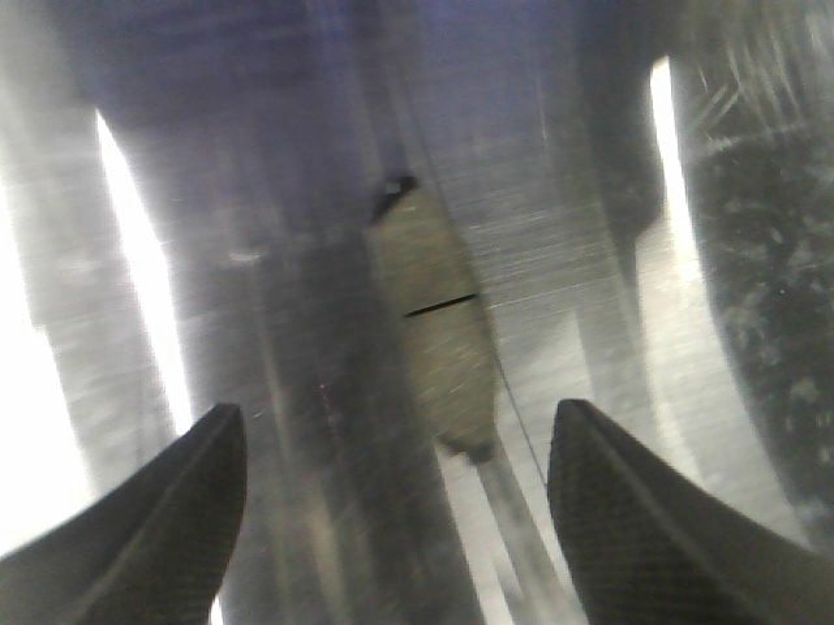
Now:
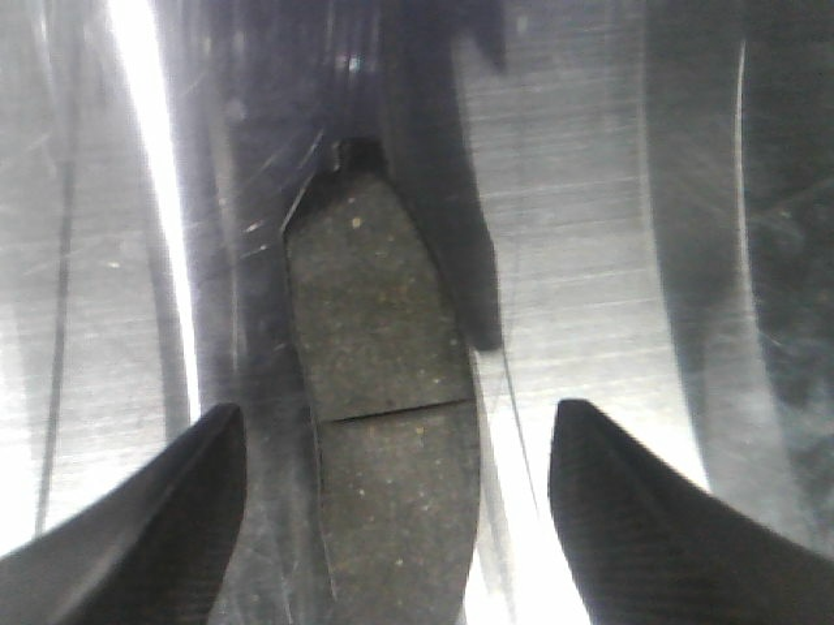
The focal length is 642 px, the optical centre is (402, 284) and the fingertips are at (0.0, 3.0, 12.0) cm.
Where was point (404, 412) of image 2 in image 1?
[445, 303]
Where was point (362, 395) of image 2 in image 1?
[421, 297]
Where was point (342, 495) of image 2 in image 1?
[417, 354]
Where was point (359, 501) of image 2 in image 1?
[426, 357]
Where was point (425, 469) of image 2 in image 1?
[460, 333]
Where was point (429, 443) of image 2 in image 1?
[460, 318]
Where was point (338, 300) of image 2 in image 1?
[404, 247]
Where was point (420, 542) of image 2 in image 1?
[464, 376]
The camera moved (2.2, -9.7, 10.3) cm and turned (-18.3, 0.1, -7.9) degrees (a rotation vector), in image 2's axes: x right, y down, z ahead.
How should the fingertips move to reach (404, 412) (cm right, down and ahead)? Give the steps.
In image 1: (445, 303)
Lens distortion: small
With the camera's turn undone = (445, 303) rotated by (18.3, -0.1, 7.9) degrees = (457, 99)
Parallax in y = 99 - 412 = -313 px
Pixels from centre = 99 - 284 = -185 px
Depth = (focal length * move down - pixels from centre * move ahead) / parallax = (642 * (-9.7) - (-185) * 10.3) / (-313) = (-6227.4 - (-1905.5)) / (-313) = -4321.9 / (-313) = 13.8 cm
Right of the camera = (x - centre x) * depth / focal length = (404 - 402) * 13.8 / 642 = 0.0 cm
Down from the camera = (y - centre y) * depth / focal length = (412 - 284) * 13.8 / 642 = 2.8 cm
From the fingertips = (right, down, depth) - fingertips = (0.0, 2.8, 13.8) - (0.0, 3.0, 12.0) = (0.0, -0.2, 1.8) cm
Between the fingers? no
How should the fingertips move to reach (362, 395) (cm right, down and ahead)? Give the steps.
In image 1: (421, 297)
Lens distortion: small
With the camera's turn undone = (421, 297) rotated by (18.3, -0.1, 7.9) degrees = (433, 89)
Parallax in y = 89 - 395 = -306 px
Pixels from centre = 89 - 284 = -195 px
Depth = (focal length * move down - pixels from centre * move ahead) / parallax = (642 * (-9.7) - (-195) * 10.3) / (-306) = (-6227.4 - (-2008.5)) / (-306) = -4218.9 / (-306) = 13.8 cm
Right of the camera = (x - centre x) * depth / focal length = (362 - 402) * 13.8 / 642 = -0.9 cm
Down from the camera = (y - centre y) * depth / focal length = (395 - 284) * 13.8 / 642 = 2.4 cm
From the fingertips = (right, down, depth) - fingertips = (-0.9, 2.4, 13.8) - (0.0, 3.0, 12.0) = (-0.9, -0.6, 1.8) cm
Between the fingers? no
